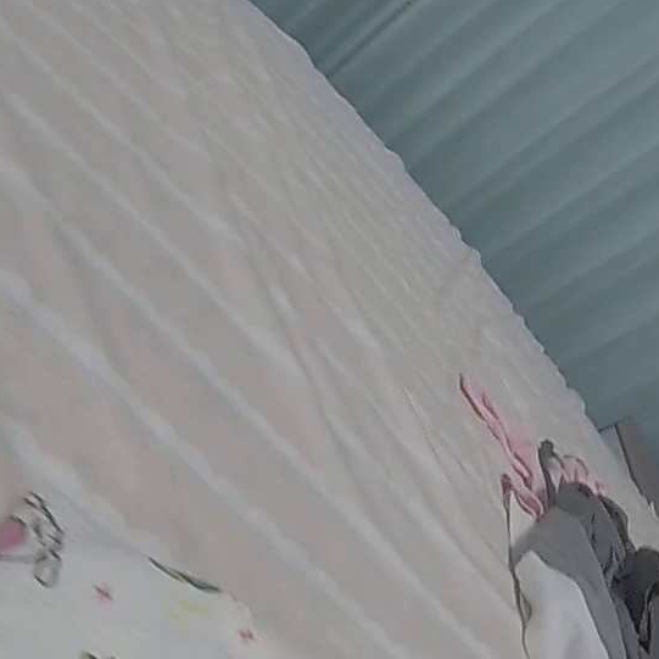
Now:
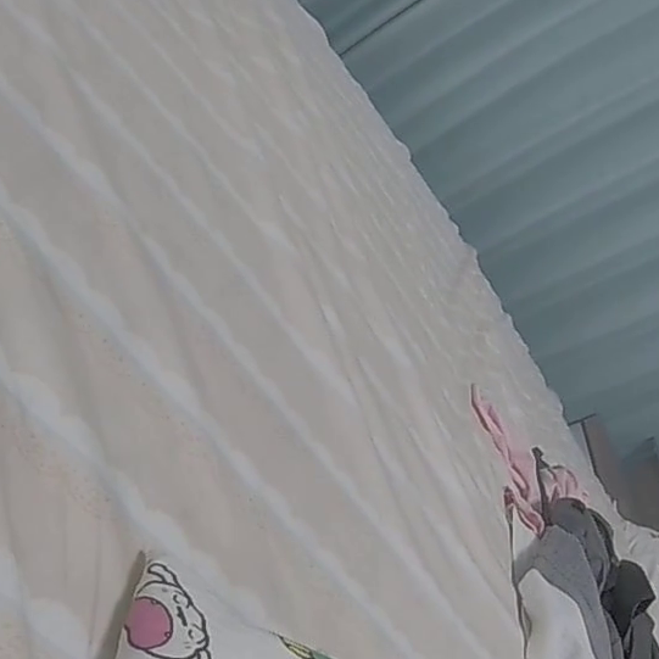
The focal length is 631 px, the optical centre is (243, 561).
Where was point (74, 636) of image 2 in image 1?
out of view
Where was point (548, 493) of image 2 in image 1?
[554, 481]
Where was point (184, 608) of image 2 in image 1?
[42, 523]
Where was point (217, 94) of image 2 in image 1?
[167, 105]
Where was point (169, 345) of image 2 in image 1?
[81, 315]
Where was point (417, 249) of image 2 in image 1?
[402, 246]
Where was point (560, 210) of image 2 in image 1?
[568, 207]
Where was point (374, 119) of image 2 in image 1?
[361, 130]
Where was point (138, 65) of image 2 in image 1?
[80, 83]
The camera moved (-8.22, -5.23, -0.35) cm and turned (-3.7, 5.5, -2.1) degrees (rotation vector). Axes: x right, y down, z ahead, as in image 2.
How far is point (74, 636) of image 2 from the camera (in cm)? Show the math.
In image 1: out of view, so can't triangulate
Estimated depth ≈ 23.6 cm
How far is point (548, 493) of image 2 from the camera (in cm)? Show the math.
In image 1: (554, 481)
Lens distortion: too large to triangulate
Estimated depth ≈ 83.4 cm
